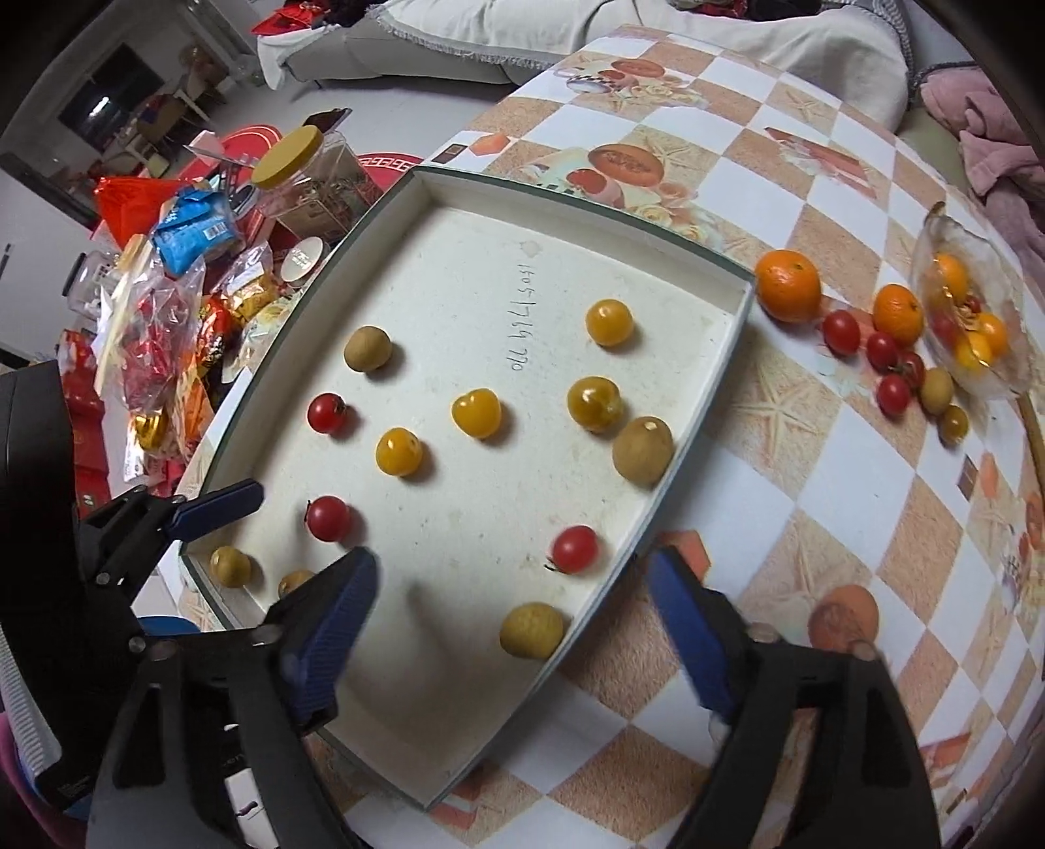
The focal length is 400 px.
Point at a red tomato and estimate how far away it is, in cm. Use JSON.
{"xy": [575, 549], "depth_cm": 15.5}
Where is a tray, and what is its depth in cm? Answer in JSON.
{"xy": [481, 275], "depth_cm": 20.8}
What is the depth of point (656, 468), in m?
0.15
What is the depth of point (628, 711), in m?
0.15
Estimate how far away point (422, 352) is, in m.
0.20
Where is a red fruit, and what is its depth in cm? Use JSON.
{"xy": [840, 328], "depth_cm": 14.7}
